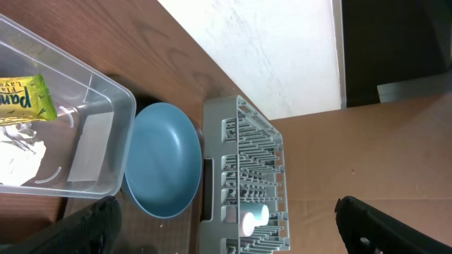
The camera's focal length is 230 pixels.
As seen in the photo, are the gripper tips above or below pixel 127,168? below
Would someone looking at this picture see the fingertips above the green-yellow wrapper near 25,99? no
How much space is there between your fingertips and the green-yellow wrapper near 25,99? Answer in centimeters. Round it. 25 cm
